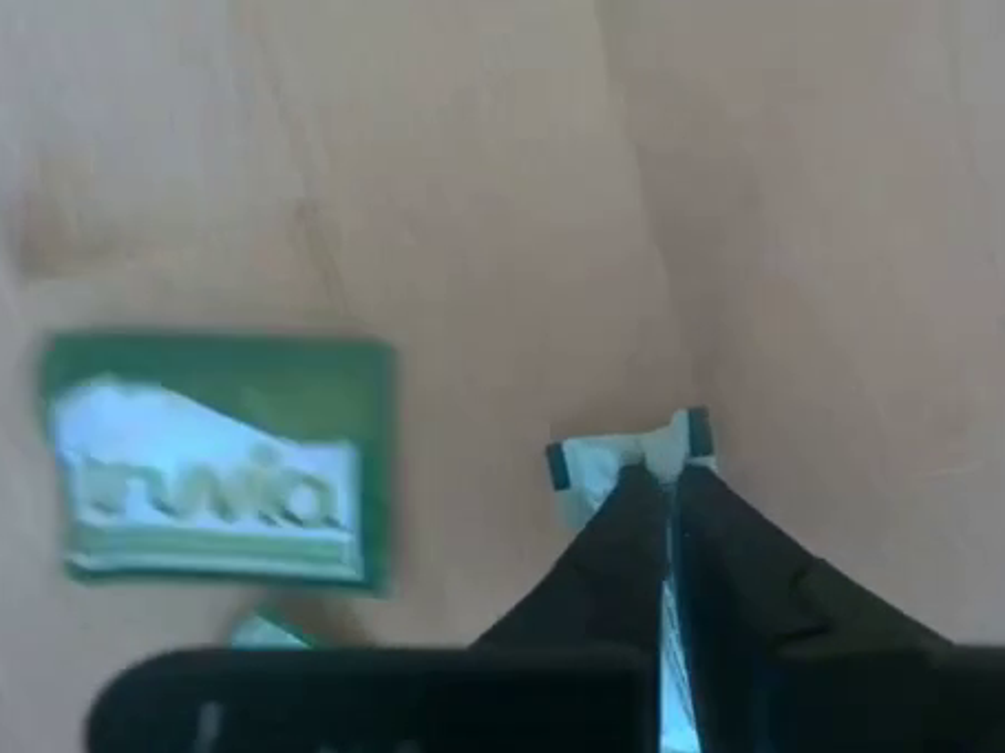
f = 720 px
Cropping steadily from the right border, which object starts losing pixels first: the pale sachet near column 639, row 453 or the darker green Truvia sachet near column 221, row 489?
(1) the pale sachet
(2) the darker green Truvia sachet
(1) the pale sachet
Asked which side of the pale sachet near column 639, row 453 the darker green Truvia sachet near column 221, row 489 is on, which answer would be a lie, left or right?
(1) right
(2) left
(1) right
